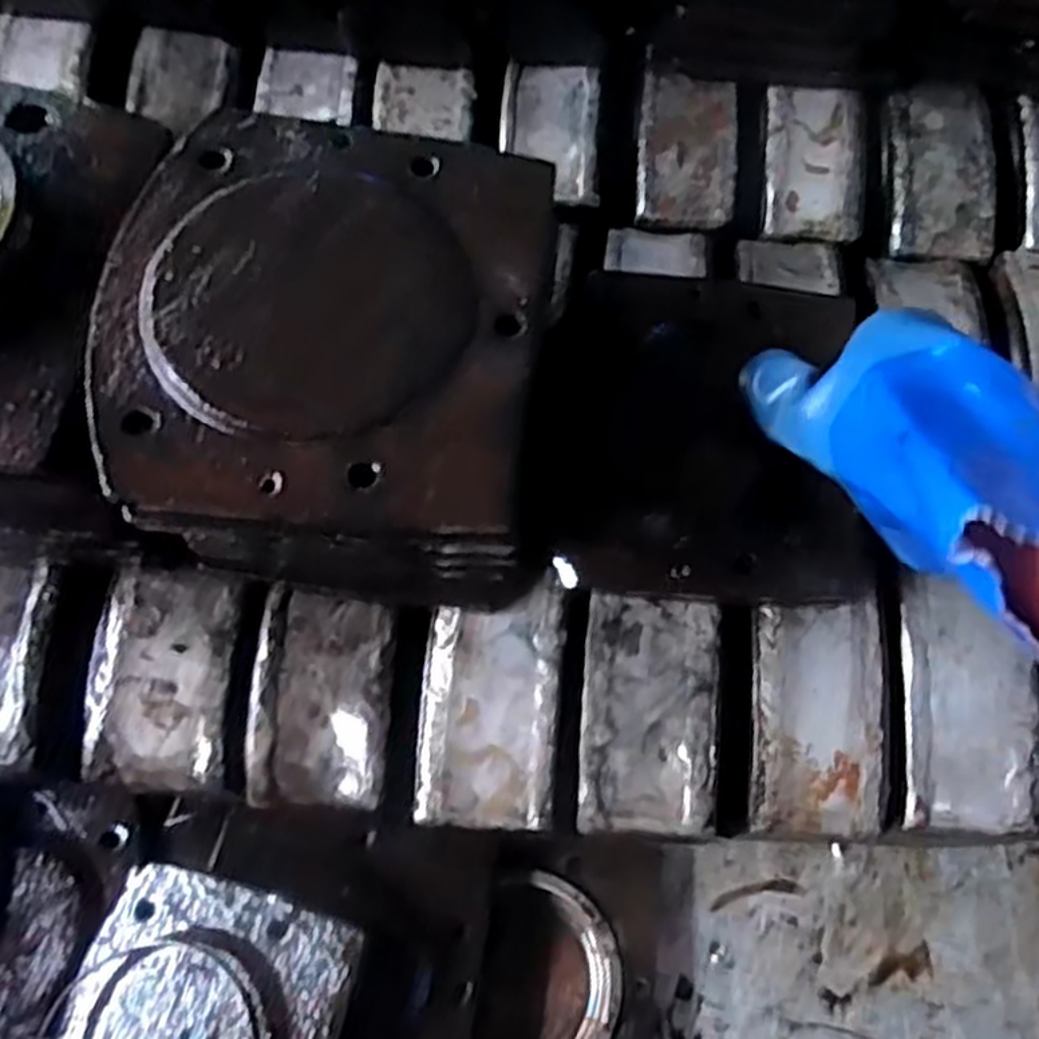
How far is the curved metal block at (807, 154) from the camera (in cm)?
55.4
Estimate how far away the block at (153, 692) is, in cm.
41.2
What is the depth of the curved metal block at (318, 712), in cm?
42.3
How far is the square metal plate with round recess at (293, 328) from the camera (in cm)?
33.0
